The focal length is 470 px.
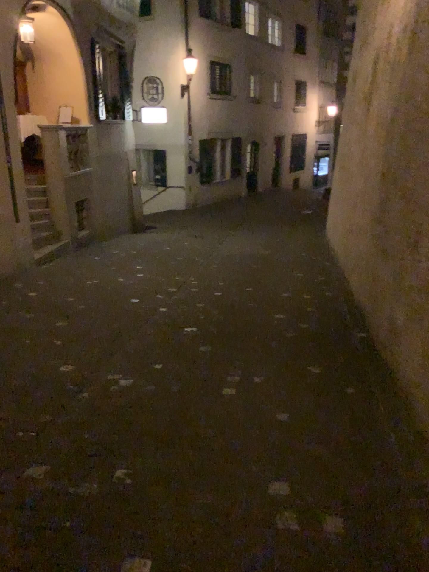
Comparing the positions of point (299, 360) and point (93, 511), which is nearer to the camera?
point (93, 511)

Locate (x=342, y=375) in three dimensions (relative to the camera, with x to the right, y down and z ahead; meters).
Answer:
(0.91, 0.68, 3.36)

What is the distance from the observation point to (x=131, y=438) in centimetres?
255

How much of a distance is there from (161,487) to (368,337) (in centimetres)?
254

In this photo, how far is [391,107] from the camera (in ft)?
12.7

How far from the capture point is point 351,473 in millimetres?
2207

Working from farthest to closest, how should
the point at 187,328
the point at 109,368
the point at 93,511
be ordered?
the point at 187,328 > the point at 109,368 > the point at 93,511

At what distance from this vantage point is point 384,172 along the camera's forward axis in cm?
387

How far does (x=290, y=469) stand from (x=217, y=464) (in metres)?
0.35

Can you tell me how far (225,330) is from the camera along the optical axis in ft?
14.5

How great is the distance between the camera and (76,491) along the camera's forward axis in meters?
2.09

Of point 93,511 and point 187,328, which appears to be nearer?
point 93,511

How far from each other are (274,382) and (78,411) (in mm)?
1309

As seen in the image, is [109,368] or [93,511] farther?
[109,368]

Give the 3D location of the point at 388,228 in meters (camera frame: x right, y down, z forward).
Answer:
(1.29, -0.38, 3.47)

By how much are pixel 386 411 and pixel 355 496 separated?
87cm

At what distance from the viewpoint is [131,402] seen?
298 cm

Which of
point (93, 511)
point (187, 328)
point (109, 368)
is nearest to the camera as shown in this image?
point (93, 511)

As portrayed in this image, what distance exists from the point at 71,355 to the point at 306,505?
7.79 feet

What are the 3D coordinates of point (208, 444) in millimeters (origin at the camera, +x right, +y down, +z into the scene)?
(-30, 863, 2469)

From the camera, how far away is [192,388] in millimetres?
3162

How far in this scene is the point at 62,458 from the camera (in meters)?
2.38

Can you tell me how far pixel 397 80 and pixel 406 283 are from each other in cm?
179
